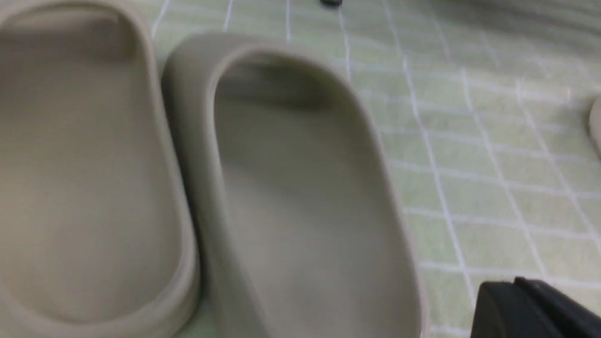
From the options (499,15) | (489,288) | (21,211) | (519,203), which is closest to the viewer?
(489,288)

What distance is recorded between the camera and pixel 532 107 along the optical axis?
1.408 feet

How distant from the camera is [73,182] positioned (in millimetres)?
247

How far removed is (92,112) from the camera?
277 mm

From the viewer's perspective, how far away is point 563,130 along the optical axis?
412 mm

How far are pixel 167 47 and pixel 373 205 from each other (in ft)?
0.621

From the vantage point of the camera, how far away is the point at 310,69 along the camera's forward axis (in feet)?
0.932

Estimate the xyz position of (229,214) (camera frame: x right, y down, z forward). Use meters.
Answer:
(-0.029, 0.019, 0.216)

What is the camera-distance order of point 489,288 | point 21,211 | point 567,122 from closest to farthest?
point 489,288
point 21,211
point 567,122

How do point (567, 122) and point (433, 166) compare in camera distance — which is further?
point (567, 122)

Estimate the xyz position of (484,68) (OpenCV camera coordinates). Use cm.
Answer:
(15.5, -8.5, 45.9)

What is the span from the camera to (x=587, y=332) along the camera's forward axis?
0.306 feet

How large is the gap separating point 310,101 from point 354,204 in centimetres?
7.4

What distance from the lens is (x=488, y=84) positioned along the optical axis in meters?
0.440

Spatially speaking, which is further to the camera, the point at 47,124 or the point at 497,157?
the point at 497,157

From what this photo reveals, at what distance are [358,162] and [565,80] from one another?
0.974ft

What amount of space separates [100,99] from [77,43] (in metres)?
0.036

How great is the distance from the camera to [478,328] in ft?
0.368

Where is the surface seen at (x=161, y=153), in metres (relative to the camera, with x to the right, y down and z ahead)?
(-0.062, -0.007, 0.240)

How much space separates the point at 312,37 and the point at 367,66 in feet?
0.164

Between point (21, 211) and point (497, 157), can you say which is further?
point (497, 157)

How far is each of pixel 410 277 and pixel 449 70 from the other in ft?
0.849

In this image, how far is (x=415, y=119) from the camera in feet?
1.233
